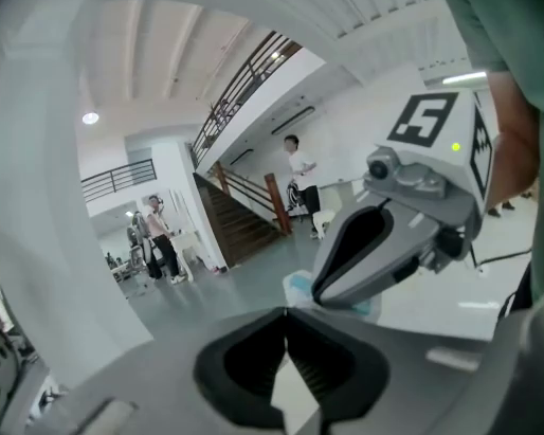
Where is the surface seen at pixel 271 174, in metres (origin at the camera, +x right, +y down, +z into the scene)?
(-0.012, -0.912, 3.299)

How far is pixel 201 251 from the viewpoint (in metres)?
2.72

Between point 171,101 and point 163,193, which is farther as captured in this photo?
point 171,101

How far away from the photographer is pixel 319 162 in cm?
379.9

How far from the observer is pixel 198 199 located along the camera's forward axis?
2329 millimetres

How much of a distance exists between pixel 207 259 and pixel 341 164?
3413 mm

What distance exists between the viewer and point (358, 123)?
2.83 m

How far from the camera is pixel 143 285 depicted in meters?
3.05

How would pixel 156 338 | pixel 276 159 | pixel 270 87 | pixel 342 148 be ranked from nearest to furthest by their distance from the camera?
1. pixel 156 338
2. pixel 270 87
3. pixel 342 148
4. pixel 276 159

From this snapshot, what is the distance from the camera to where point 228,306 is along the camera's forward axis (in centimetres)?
152.3

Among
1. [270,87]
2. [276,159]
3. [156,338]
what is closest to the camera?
[156,338]

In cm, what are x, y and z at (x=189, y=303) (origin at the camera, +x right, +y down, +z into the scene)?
(-107.6, 110.0, 177.4)

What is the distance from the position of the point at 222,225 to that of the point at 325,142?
3052mm

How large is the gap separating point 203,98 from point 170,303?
7.95 m

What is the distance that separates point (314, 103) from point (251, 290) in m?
4.06

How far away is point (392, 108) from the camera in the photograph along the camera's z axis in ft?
7.43

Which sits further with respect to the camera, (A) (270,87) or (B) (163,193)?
(B) (163,193)

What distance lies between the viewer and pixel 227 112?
410.1 cm

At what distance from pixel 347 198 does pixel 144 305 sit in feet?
14.74

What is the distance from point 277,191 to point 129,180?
18.042ft

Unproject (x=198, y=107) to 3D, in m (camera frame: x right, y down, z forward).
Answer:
(-3.270, -4.967, 6.101)

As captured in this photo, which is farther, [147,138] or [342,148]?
[147,138]

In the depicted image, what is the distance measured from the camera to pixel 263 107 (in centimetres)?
274.3
